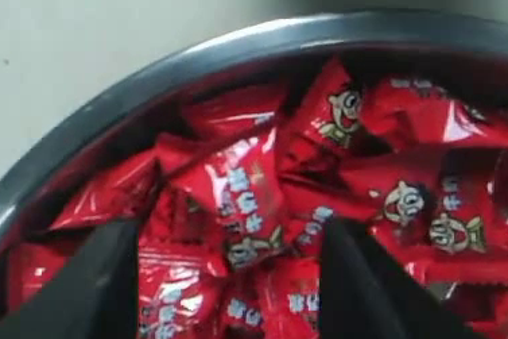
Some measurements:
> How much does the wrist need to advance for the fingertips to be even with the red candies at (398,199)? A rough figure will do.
0.04m.
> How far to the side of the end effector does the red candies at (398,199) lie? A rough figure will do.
Right by 0.04m.
